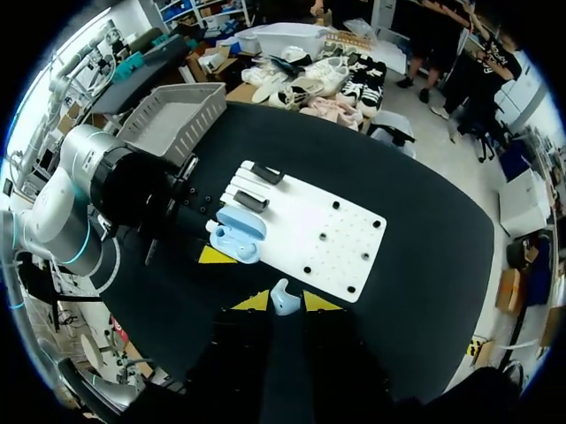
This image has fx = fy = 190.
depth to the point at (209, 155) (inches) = 15.1
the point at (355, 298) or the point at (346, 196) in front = point at (355, 298)
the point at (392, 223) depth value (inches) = 12.2
